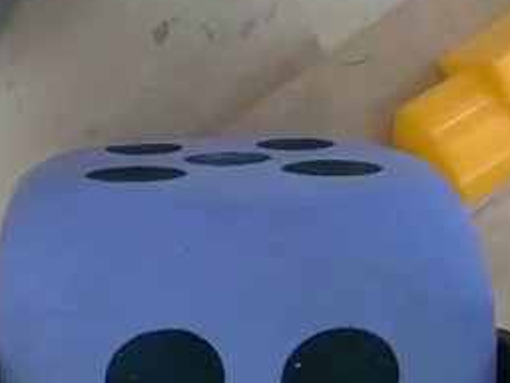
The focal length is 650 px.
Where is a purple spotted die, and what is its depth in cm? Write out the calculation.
Pixel: (246, 330)
Opposite edges: (0, 365), (493, 365)
Size in the image = 493 - 0 = 493 px
True size ≈ 7.0 cm
Depth = focal length * true size / size in the image = 650 * 7.0 / 493 = 9.2 cm
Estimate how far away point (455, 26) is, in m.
0.14
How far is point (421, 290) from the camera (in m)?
0.09
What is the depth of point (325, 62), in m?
0.14
